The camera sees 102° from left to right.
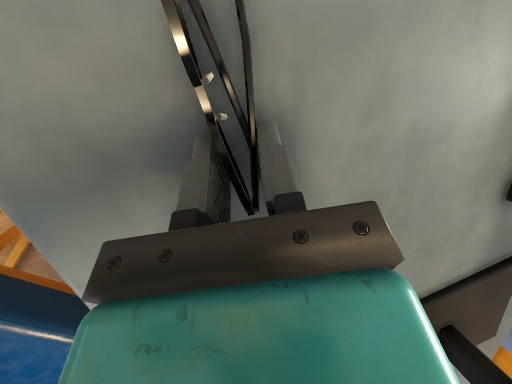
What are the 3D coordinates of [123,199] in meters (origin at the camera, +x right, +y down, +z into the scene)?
(-0.096, 0.005, 0.152)

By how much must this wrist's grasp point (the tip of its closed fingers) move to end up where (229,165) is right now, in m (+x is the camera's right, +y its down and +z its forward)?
(-0.004, 0.011, -0.024)

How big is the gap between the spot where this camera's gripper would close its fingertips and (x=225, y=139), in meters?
0.018

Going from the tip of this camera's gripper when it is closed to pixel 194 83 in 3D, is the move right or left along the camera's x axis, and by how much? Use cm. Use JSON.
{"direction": "left", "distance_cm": 1.8}

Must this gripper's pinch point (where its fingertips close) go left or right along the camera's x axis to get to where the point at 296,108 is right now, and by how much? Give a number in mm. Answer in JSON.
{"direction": "right", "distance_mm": 38}

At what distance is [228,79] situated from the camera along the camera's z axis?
0.322 ft

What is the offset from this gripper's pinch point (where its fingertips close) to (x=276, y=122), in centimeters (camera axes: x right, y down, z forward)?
(2.4, -2.6, 2.4)

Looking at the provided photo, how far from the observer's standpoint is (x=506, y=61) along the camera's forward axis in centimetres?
17.4

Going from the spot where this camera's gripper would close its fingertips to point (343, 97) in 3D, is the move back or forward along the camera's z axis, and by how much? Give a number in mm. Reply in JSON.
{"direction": "forward", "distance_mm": 28}

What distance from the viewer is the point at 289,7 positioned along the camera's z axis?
127mm

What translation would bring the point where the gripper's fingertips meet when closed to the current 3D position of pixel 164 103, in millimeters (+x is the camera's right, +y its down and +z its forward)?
(-49, -32, 4)

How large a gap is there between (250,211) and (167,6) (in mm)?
96

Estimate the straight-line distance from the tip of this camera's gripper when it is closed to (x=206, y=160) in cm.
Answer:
3.3

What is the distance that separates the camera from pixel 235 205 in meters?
0.174

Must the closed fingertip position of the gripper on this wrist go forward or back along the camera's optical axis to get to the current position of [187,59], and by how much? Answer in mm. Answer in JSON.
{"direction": "back", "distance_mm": 45}

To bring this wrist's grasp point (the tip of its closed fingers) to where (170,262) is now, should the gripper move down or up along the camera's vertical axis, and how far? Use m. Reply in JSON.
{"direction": "down", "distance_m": 0.047}

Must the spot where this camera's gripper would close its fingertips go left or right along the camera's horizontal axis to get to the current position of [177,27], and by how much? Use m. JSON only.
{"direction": "left", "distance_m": 0.021}

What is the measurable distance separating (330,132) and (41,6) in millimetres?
183

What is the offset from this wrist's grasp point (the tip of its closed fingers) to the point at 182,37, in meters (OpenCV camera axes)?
(-0.019, -0.035, -0.049)
